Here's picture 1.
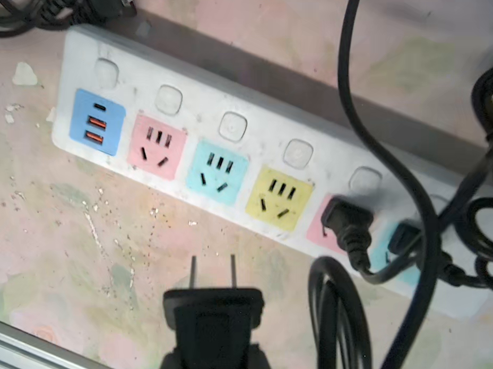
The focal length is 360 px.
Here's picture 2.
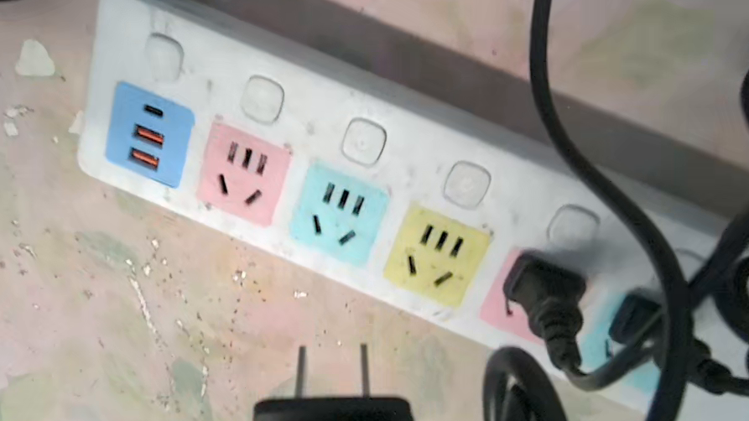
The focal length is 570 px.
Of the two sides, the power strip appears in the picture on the left.
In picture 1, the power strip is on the left.
